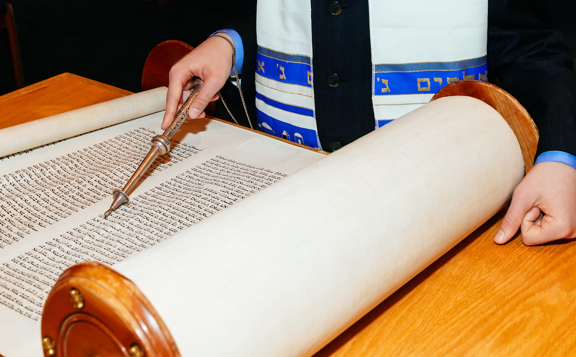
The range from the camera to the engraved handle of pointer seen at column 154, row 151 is 119 centimeters.
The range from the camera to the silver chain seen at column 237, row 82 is 146 centimeters.
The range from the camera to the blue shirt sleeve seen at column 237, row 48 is 144 centimeters.
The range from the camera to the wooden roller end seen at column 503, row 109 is 110 centimeters.
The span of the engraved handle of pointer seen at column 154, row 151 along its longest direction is 24 centimeters.
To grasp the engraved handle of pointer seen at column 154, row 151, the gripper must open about 2 centimeters.
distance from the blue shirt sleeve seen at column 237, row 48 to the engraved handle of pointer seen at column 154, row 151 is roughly 33 centimeters
